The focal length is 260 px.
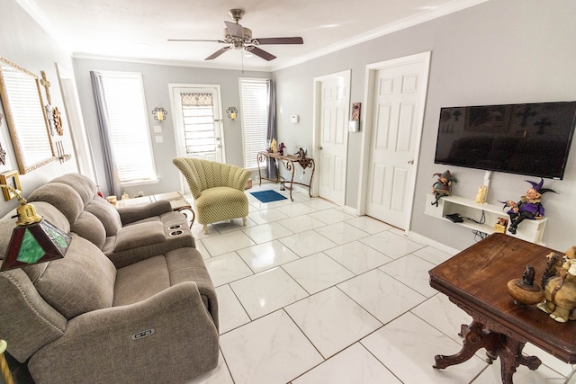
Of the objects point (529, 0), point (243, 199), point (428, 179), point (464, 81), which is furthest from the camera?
point (243, 199)

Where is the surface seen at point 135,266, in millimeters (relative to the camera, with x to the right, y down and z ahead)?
(-1155, 566, 1977)

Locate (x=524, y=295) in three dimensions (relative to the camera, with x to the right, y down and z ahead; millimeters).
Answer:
(983, 431, 1086)

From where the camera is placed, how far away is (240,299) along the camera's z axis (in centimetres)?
227

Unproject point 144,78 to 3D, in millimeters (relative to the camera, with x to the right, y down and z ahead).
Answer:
(-2565, -2027, 4664)

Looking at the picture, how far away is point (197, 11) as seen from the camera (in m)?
2.61

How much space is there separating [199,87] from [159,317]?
481cm

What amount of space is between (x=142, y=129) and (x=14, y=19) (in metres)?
2.92

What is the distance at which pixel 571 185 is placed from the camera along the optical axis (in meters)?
2.04

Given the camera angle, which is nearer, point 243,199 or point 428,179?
point 428,179

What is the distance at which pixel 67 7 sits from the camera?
248 centimetres

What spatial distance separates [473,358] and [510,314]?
34.2 inches

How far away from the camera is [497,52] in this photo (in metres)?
2.34

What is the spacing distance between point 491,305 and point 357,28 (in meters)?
3.29

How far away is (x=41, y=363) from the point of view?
3.74ft

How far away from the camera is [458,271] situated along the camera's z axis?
1389mm

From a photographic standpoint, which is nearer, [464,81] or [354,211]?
[464,81]

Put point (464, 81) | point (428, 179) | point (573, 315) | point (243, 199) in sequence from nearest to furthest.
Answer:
1. point (573, 315)
2. point (464, 81)
3. point (428, 179)
4. point (243, 199)

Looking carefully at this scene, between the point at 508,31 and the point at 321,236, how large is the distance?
2.76 metres

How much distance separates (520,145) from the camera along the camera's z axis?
222 cm

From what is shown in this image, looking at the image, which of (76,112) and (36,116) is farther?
(76,112)

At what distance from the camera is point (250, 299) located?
89.8 inches

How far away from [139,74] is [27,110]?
3.05 metres
